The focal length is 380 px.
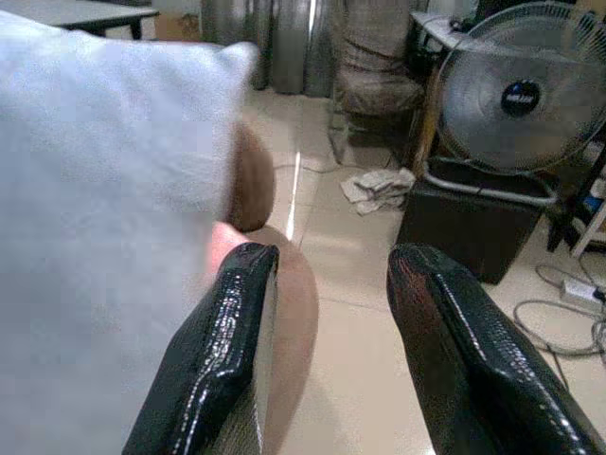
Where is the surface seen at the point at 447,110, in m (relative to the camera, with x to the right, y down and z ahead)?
(0.437, -0.341, 1.160)

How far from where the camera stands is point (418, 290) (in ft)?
0.255

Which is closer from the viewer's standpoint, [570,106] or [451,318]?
[451,318]

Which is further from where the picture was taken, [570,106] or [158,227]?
[570,106]

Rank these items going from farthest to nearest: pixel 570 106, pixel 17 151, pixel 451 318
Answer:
pixel 570 106 > pixel 17 151 > pixel 451 318

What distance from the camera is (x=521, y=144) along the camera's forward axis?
3.619 feet

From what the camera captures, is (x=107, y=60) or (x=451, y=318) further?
(x=107, y=60)

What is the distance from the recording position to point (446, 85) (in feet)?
3.752

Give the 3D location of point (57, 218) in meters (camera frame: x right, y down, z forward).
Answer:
(-0.126, -0.003, 0.198)

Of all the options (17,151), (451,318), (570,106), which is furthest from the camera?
(570,106)

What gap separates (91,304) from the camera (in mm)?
201

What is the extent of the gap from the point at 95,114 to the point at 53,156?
31mm

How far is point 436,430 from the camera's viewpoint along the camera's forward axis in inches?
2.91

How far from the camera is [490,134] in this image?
111.9 cm

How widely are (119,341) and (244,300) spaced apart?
0.548 ft

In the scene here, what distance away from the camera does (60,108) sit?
0.203m

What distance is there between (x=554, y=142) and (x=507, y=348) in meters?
1.238

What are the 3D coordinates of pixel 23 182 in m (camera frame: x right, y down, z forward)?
(-0.140, -0.021, 0.194)

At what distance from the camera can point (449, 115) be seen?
3.814ft

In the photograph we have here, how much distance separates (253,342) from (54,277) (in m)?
0.177

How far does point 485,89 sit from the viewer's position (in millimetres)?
1081

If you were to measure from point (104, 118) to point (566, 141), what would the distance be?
1.208 metres

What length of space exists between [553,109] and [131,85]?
1151 millimetres
